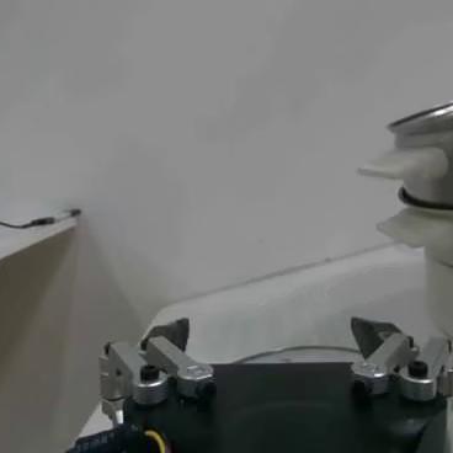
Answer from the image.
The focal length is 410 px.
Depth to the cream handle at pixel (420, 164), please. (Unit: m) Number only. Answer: 0.310
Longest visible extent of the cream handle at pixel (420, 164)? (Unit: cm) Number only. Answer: 7.3
